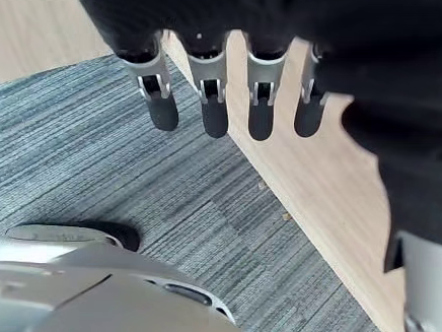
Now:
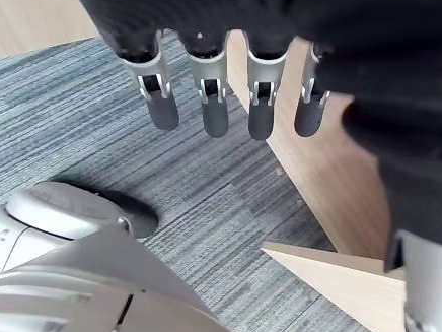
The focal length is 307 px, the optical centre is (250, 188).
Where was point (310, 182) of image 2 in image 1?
[293, 194]
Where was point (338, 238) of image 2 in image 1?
[327, 250]
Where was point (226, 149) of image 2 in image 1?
[205, 167]
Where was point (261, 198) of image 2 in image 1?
[243, 214]
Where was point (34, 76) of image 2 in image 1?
[10, 107]
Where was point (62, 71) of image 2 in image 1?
[37, 101]
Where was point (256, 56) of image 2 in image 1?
on the gripper
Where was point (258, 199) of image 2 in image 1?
[240, 215]
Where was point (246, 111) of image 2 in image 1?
hidden
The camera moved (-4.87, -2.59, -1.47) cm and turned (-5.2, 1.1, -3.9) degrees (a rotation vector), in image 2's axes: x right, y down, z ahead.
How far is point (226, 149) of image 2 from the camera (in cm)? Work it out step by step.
In image 1: (205, 167)
Lens distortion: small
With the camera's turn undone = (205, 167) rotated by (5.2, -1.1, 3.9) degrees = (201, 135)
Disparity in x = 201 - 226 = -25 px
Pixels from centre = 201 - 250 = -49 px
Depth = (focal length * move right - pixels from centre * move ahead) / disparity = (307 * (-4.87) - (-49) * (-1.47)) / (-25) = (-1495.09 - 72.03) / (-25) = -1567.12 / (-25) = 62.7 cm
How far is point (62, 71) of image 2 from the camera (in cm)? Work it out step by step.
In image 1: (37, 101)
Lens distortion: small
With the camera's turn undone = (37, 101) rotated by (5.2, -1.1, 3.9) degrees = (29, 53)
Disparity in x = 29 - 62 = -33 px
Pixels from centre = 29 - 250 = -221 px
Depth = (focal length * move right - pixels from centre * move ahead) / disparity = (307 * (-4.87) - (-221) * (-1.47)) / (-33) = (-1495.09 - 324.87) / (-33) = -1819.96 / (-33) = 55.2 cm
